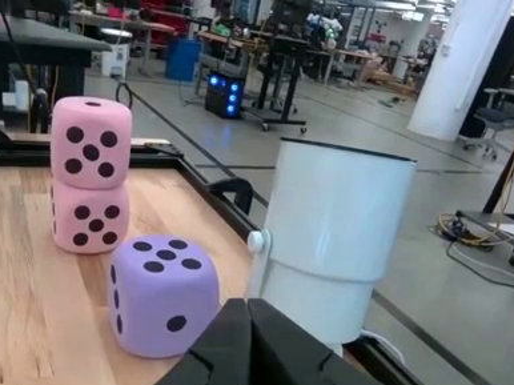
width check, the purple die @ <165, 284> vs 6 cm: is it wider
yes
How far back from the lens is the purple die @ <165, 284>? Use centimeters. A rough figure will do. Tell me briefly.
The camera sees the purple die @ <165, 284> at a depth of 34 cm.
